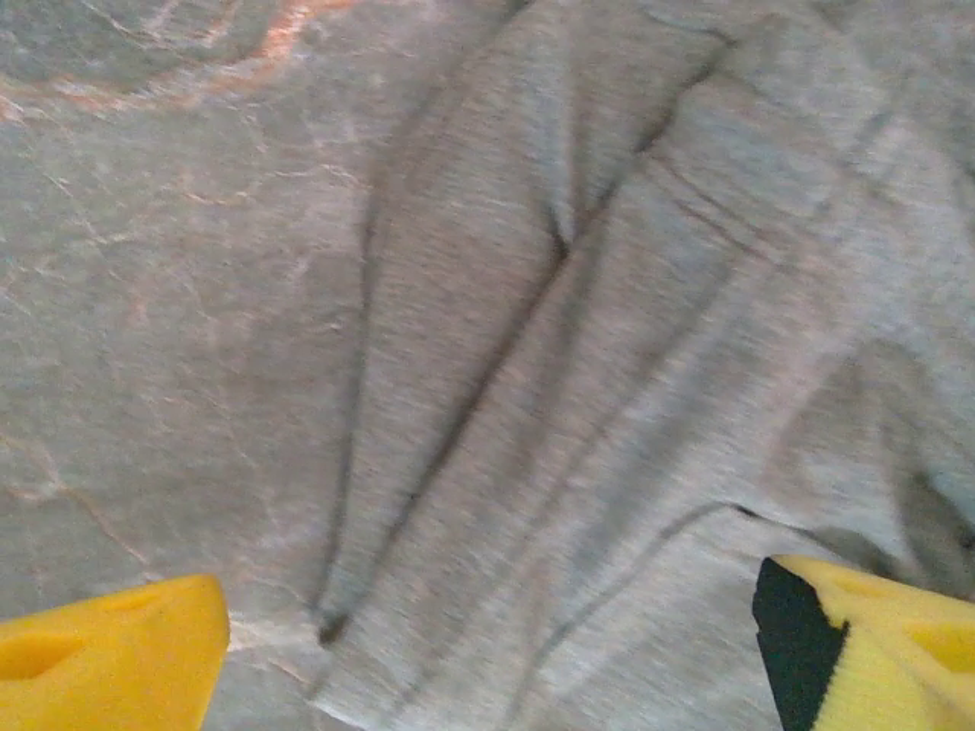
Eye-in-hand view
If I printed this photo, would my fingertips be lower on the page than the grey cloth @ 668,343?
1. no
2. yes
2. yes
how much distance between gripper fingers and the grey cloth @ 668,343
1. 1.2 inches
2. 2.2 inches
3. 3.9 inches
3. 3.9 inches
